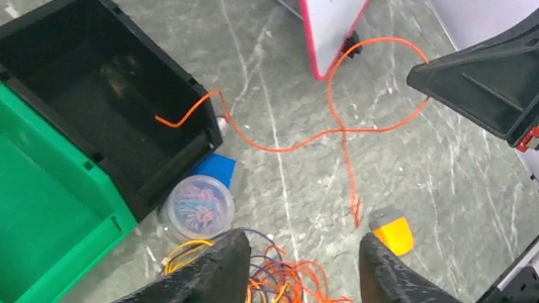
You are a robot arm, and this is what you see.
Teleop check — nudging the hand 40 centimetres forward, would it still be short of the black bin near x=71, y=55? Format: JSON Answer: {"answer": false}
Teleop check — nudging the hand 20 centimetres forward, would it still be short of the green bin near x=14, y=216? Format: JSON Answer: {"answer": false}
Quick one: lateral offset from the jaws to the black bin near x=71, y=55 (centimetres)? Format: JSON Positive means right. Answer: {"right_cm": -24.6}
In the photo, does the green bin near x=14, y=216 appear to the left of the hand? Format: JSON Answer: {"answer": true}
